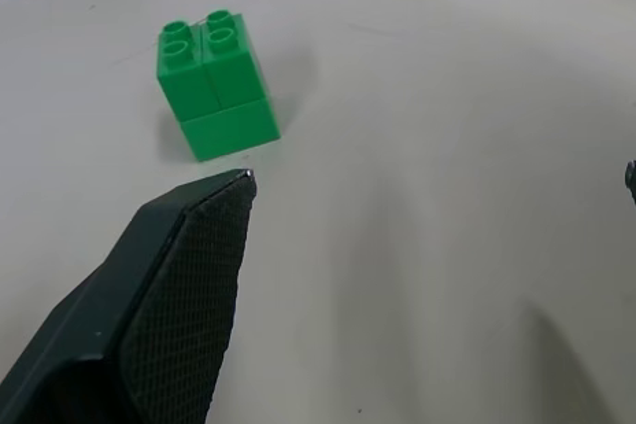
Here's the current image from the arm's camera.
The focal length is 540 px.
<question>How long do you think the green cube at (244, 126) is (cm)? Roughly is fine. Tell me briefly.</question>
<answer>Looks like 3 cm.</answer>
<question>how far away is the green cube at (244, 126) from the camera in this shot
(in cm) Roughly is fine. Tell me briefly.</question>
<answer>About 18 cm from the camera.</answer>
